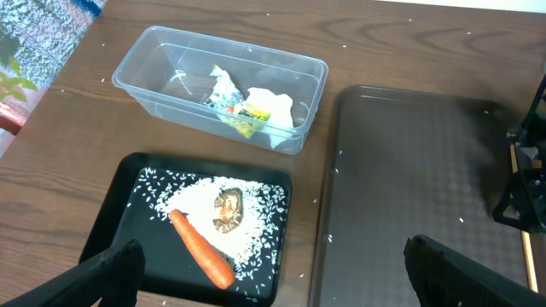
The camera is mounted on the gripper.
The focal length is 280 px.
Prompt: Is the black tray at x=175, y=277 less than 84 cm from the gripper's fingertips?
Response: yes

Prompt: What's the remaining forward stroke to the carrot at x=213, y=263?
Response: about 19.3 cm

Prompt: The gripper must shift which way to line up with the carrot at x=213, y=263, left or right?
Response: left

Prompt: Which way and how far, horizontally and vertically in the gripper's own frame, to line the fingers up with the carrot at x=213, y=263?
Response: 8.1 cm left; 22.0 cm down

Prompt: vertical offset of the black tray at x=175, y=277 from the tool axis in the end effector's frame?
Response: 25.1 cm down

